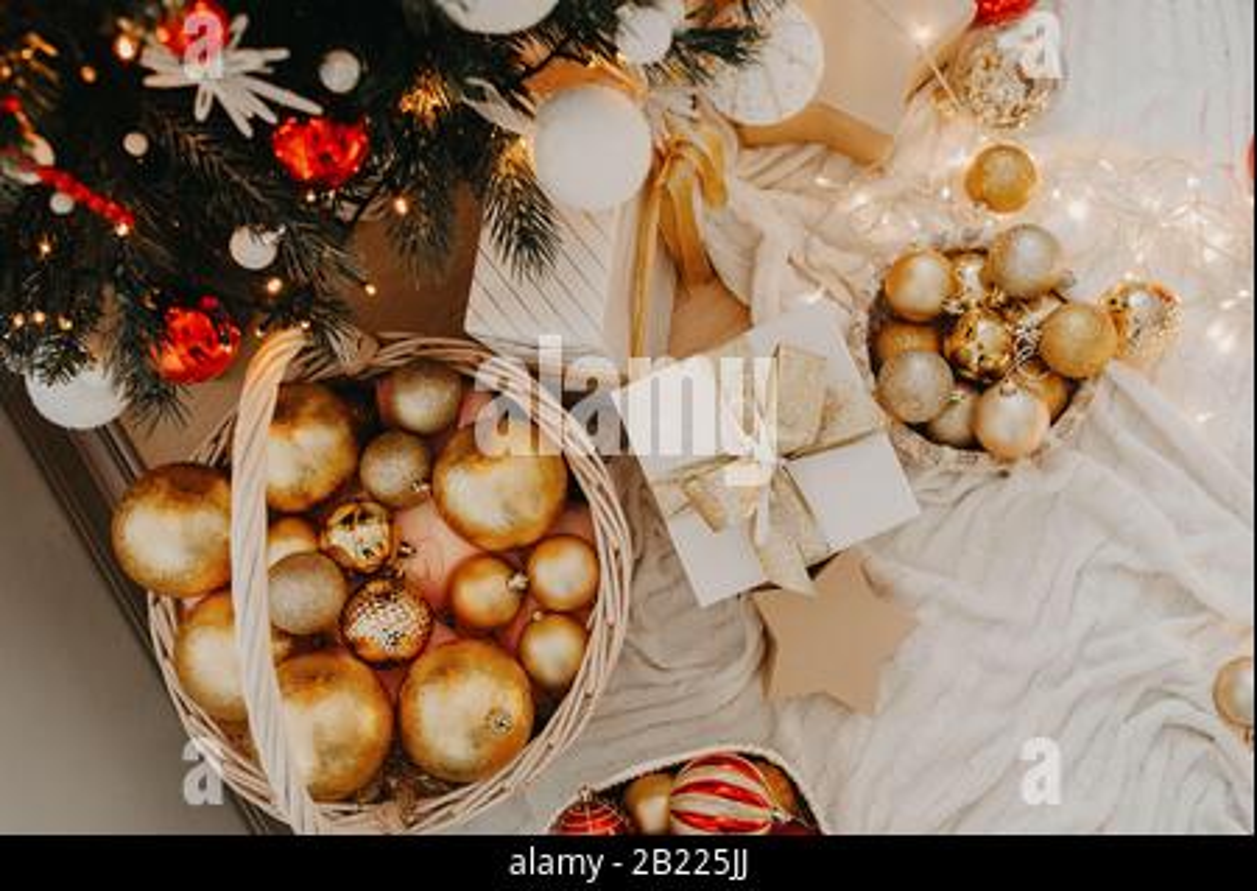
Could you tell me whether the white christmas ball seen at column 593, row 149 would fit into a gap 4 cm wide? Answer yes or no. -> No
Tell me the width of the gold christmas ball seen at column 336, row 722 in the real world. (Unit: centimetres) Tell me briefly. -> About 11 cm, judging by the image.
The wooden star ornament seen at column 833, row 638 width in centimetres? Tell me briefly. -> Just about 13 cm.
The gold ribbon bow seen at column 769, row 453 — how wide is it in reality in centimetres? Tell me briefly. -> Around 18 cm, I'd say.
Distance, the gold christmas ball seen at column 336, row 722 to the wooden star ornament seen at column 833, row 638 in centimetres? Tell me briefly. -> Approximately 41 cm.
